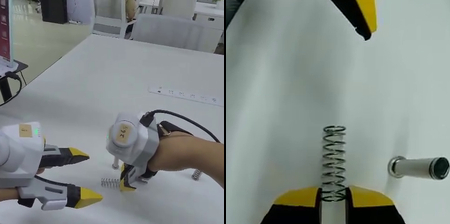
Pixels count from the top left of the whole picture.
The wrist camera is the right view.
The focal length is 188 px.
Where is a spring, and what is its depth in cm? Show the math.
Pixel: (334, 154)
Opposite edges: (322, 164), (344, 164)
Apparent size = 344 - 322 = 22 px
Physical size ≈ 1.6 cm
Depth = focal length × physical size / apparent size = 188 × 1.6 / 22 = 13.7 cm
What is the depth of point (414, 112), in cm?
14.2
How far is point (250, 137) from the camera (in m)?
0.133
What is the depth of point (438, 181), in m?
0.126
